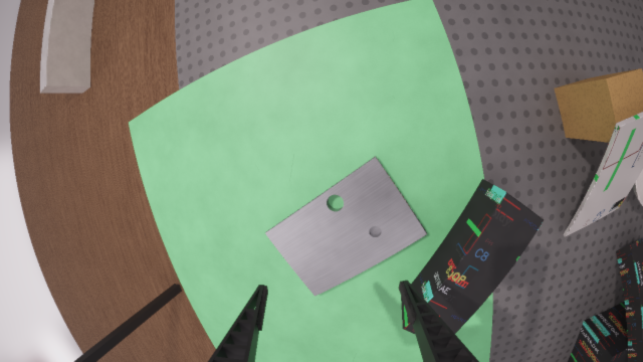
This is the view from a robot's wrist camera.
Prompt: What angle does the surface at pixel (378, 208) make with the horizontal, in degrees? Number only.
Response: 0

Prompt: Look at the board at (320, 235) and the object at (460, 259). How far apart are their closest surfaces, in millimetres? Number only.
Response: 21

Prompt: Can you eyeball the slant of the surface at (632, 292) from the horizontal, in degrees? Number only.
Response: 90

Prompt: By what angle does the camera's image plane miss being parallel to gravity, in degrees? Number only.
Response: 73

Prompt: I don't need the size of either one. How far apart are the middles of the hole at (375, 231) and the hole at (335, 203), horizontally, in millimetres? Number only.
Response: 47

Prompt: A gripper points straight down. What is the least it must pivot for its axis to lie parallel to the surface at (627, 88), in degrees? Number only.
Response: 90

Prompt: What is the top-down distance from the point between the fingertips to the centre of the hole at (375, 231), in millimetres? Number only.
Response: 21

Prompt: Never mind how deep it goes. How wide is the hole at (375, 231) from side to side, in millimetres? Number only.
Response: 12

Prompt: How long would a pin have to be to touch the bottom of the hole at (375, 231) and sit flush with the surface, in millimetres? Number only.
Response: 6

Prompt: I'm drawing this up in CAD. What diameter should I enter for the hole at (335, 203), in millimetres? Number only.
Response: 17

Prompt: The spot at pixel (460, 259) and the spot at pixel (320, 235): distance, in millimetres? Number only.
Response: 133

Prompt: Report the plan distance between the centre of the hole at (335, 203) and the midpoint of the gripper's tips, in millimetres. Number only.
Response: 26

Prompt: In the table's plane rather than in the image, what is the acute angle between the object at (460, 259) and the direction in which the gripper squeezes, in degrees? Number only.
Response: 62

